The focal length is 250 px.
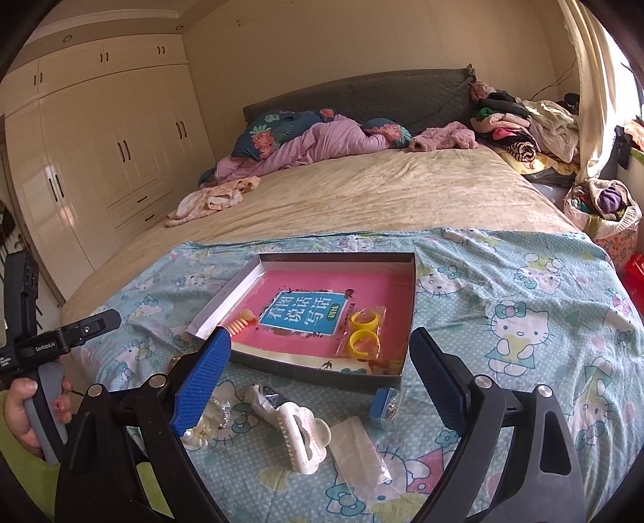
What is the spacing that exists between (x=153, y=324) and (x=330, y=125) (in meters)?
1.470

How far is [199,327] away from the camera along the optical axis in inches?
13.59

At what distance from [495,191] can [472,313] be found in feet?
1.858

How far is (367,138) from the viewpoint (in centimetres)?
138.7

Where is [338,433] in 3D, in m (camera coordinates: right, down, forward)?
(0.019, 0.166, 0.202)

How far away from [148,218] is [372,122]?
216.3 cm

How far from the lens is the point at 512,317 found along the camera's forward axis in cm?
24.5

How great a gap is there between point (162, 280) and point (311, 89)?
209.2 cm

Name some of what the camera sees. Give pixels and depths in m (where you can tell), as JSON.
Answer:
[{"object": "clear bag", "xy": [358, 448]}, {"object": "shallow grey box", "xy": [318, 376], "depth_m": 0.239}, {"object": "orange spiral clip", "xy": [242, 323], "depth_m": 0.350}, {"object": "small blue box", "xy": [385, 403], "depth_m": 0.189}]

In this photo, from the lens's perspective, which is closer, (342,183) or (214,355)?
(214,355)

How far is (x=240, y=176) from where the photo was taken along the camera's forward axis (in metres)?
1.502

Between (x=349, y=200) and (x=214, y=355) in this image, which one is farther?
(x=349, y=200)

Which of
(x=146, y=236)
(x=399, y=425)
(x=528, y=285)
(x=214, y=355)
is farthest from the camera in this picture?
(x=146, y=236)

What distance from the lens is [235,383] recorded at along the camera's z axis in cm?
27.7

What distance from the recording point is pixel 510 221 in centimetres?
44.8

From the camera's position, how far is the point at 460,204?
0.577m

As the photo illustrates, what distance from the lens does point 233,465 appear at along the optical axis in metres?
0.187

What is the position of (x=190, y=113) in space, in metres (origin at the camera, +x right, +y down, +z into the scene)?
(-1.539, -1.800, 2.251)
